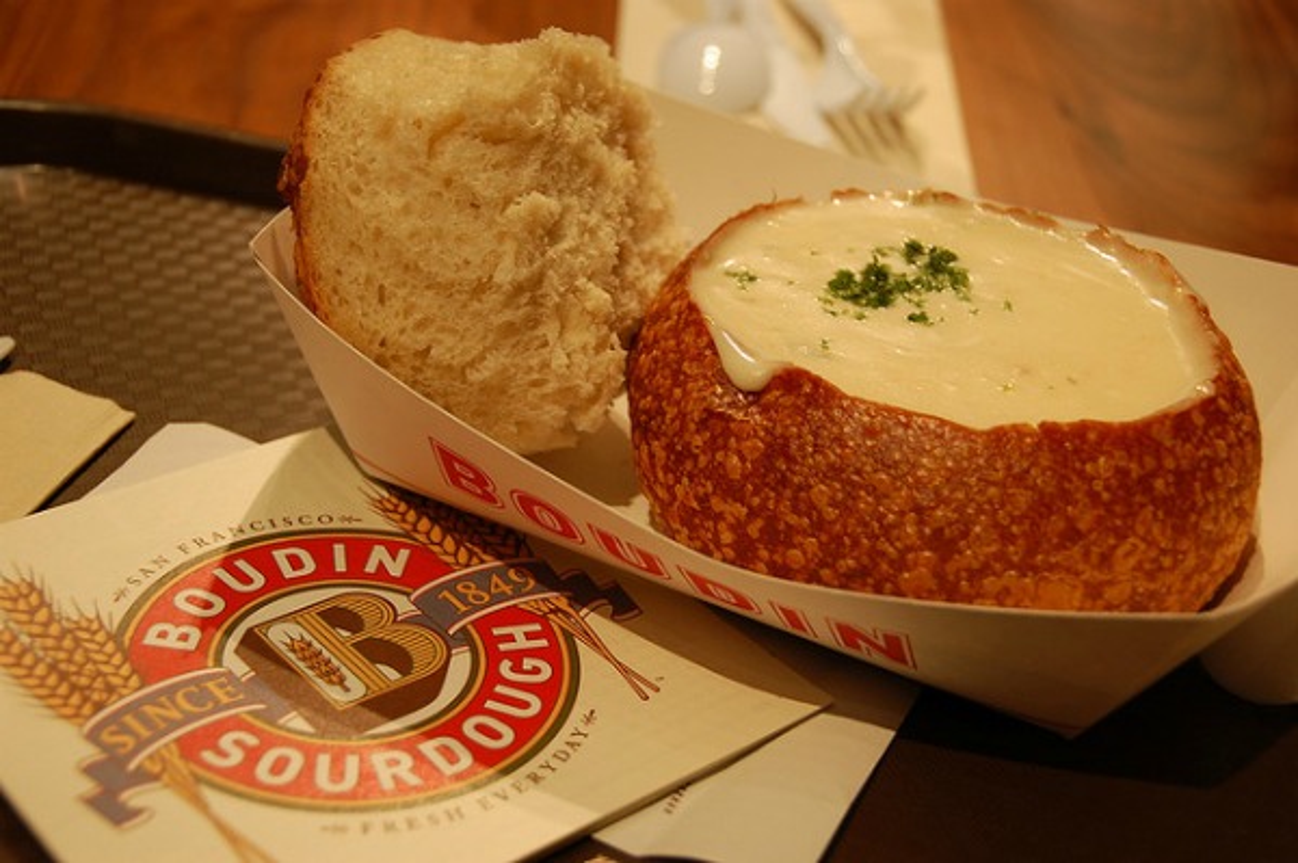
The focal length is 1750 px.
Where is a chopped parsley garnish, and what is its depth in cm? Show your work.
Location: (903, 280)
Edge pixels: (827, 288), (968, 271)
Apparent size = sqrt((968 - 827)^2 + (288 - 271)^2) = 142 px
Physical size: about 3.3 cm
Distance = focal length * physical size / apparent size = 1750 * 3.3 / 142 = 40.7 cm
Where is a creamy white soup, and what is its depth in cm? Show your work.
Location: (950, 314)
Edge pixels: (695, 275), (1210, 353)
Apparent size = sqrt((1210 - 695)^2 + (353 - 275)^2) = 521 px
Physical size: about 11.8 cm
Distance = focal length * physical size / apparent size = 1750 * 11.8 / 521 = 39.6 cm
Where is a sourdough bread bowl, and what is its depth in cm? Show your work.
Location: (939, 416)
Edge pixels: (632, 355), (1260, 463)
Apparent size = sqrt((1260 - 632)^2 + (463 - 355)^2) = 637 px
Physical size: about 13.6 cm
Distance = focal length * physical size / apparent size = 1750 * 13.6 / 637 = 37.4 cm
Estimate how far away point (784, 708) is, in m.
0.366
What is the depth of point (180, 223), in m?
0.512
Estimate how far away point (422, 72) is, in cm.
39.2
